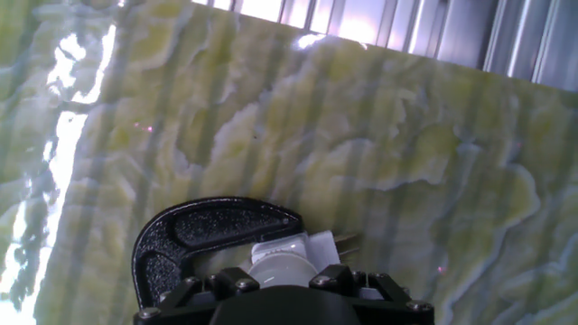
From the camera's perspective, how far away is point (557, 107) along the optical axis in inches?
12.52

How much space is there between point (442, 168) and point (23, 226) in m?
0.337

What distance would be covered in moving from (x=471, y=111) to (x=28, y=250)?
1.211ft

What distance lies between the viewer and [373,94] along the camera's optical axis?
32.1cm

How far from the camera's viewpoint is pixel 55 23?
32.6 centimetres

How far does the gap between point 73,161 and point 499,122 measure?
1.107ft

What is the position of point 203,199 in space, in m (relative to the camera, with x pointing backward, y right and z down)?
(-0.312, -0.068, 0.031)

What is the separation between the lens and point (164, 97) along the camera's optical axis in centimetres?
32.5

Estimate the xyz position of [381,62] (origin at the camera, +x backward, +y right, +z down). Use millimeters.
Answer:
(-320, 70, -75)

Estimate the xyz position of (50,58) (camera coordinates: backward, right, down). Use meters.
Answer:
(-0.327, -0.193, -0.080)

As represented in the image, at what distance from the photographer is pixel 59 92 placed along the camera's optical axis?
32.7 cm

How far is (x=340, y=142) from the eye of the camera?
322 mm

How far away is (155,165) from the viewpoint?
1.068 feet

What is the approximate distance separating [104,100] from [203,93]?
0.260 feet

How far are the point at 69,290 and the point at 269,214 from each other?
17.5 centimetres

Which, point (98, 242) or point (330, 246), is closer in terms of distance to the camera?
point (330, 246)

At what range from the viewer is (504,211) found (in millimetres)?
320

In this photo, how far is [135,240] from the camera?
12.43 inches

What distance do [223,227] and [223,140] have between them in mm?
69
